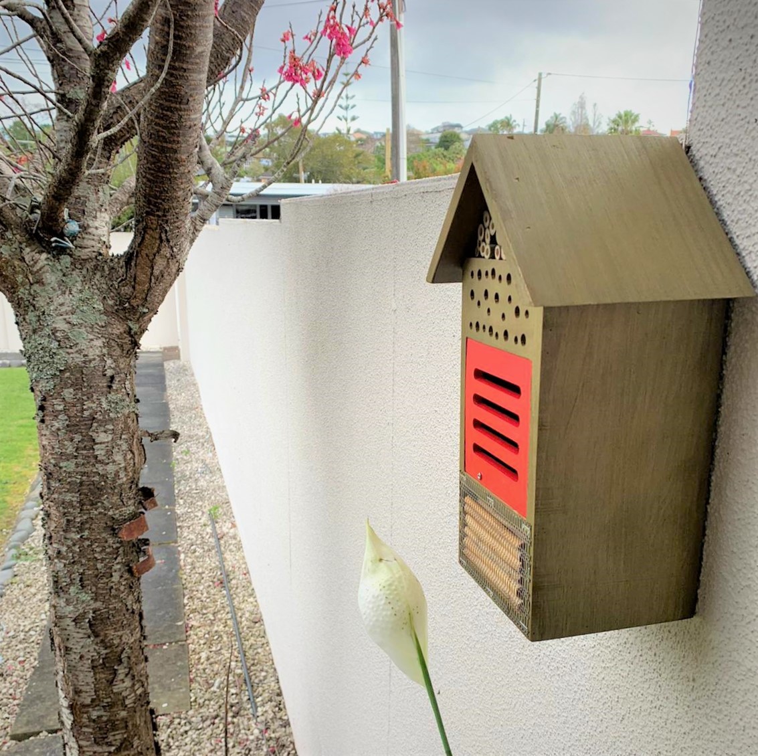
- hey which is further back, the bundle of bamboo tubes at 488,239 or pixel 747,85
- The bundle of bamboo tubes at 488,239.
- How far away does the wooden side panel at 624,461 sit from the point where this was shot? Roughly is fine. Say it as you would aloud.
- Sixty-six centimetres.
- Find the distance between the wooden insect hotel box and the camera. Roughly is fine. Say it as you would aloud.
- Sixty-four centimetres.
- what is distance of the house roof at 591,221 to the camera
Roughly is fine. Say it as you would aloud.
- Sixty-four centimetres.
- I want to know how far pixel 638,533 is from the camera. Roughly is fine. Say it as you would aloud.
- Sixty-eight centimetres.
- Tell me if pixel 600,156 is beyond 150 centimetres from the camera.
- No.
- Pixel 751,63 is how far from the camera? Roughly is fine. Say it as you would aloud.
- Sixty-two centimetres.
